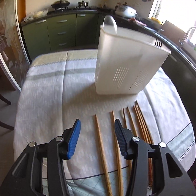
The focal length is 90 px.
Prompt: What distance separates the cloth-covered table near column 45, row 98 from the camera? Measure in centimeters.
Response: 21.4 cm

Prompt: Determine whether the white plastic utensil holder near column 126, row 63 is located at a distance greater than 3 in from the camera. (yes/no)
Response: yes

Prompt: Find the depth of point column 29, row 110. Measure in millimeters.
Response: 189 mm

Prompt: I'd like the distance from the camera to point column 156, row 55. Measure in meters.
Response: 0.133 m

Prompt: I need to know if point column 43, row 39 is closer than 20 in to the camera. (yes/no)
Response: no

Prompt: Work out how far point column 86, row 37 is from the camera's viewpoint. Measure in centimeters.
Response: 144.8 cm

